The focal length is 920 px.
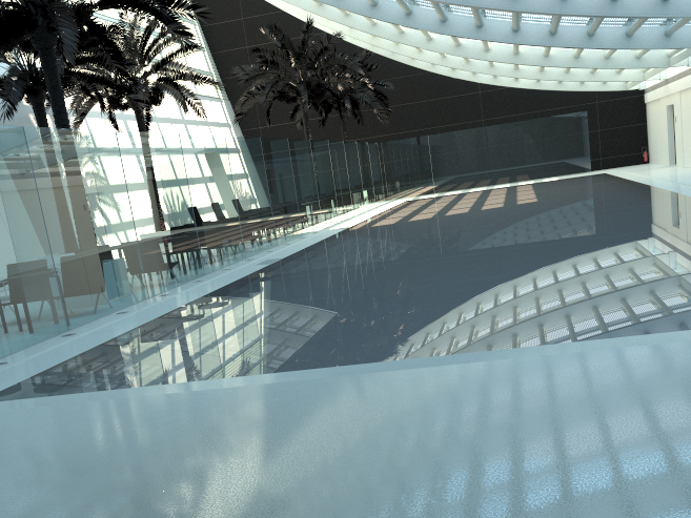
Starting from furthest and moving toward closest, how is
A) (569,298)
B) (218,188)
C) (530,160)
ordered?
(530,160)
(218,188)
(569,298)

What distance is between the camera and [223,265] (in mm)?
19039

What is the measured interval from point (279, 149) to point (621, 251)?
1368cm

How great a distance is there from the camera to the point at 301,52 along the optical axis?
33.0 metres

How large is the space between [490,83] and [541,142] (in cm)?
357

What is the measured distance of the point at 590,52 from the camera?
3093 centimetres

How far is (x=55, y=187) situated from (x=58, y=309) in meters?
1.67

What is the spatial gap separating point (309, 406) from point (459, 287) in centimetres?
549

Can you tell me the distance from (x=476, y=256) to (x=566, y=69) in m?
23.3

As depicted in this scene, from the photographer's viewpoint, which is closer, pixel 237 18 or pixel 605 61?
pixel 605 61

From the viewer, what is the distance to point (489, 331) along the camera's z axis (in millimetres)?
8241

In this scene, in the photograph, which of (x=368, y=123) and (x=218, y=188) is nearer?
(x=218, y=188)

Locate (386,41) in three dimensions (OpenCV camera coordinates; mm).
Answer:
(1615, -8384, 38054)

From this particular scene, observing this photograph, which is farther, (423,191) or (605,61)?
(423,191)

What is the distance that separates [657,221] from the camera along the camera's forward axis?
16.1 m

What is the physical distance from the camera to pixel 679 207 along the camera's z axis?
18.2 m

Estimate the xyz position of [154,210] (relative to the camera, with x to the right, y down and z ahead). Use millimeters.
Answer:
(-3233, -788, 15874)

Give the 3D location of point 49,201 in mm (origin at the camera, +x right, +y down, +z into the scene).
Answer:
(-3898, -738, 12421)

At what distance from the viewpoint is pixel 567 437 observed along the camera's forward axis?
4.73 metres

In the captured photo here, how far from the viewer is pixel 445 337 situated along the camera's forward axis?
324 inches

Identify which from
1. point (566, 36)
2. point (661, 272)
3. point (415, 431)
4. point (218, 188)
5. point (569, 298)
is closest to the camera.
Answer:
point (415, 431)

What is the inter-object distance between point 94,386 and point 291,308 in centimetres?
378

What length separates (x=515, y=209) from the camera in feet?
81.4
